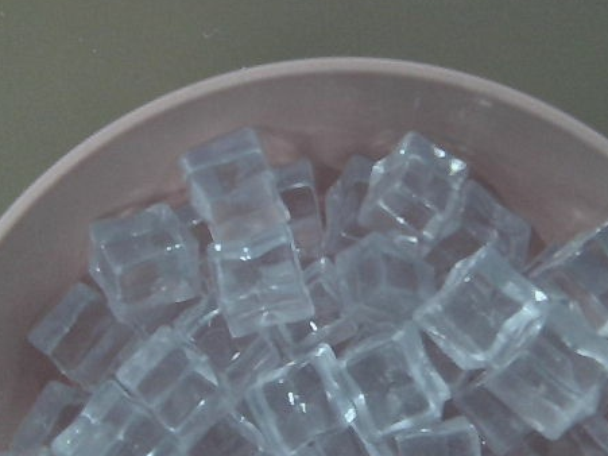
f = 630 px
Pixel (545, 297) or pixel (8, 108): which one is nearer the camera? pixel (545, 297)
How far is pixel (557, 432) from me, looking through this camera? roughly 16.0 cm
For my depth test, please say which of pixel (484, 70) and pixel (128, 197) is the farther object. pixel (484, 70)
